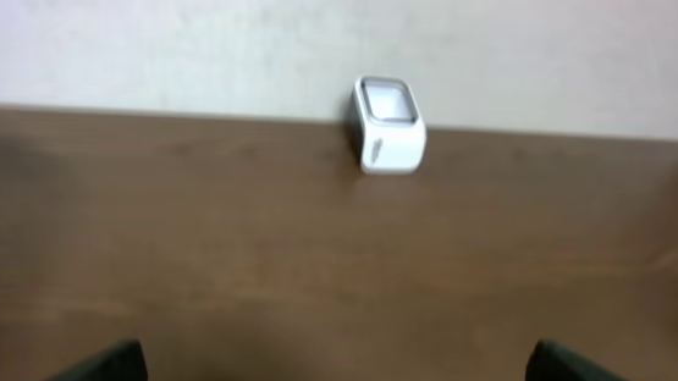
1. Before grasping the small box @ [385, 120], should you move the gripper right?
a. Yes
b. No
a
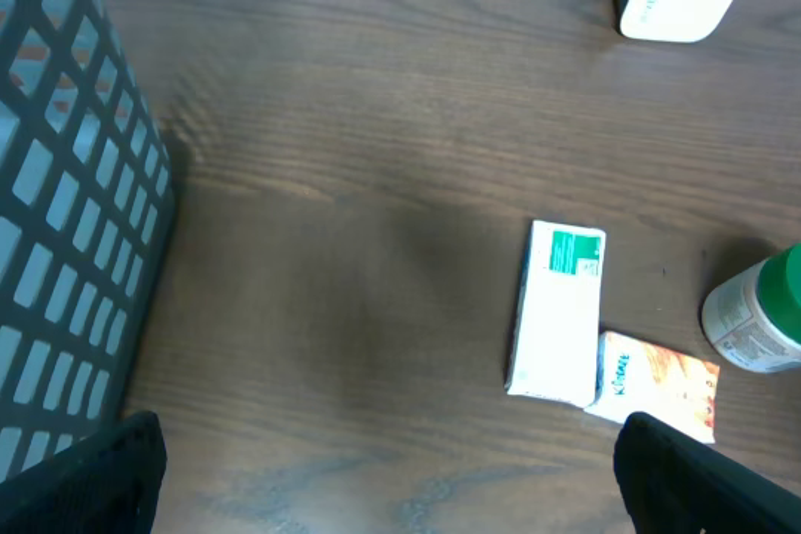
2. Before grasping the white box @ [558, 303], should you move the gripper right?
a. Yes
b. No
a
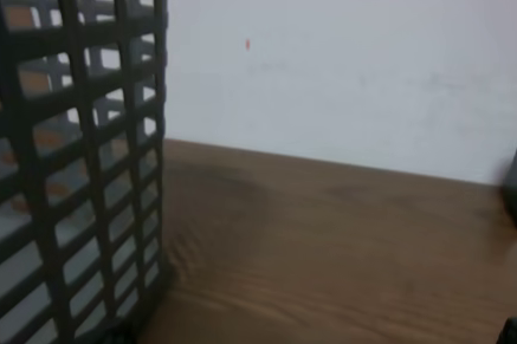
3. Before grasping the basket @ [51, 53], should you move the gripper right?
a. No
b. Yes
a
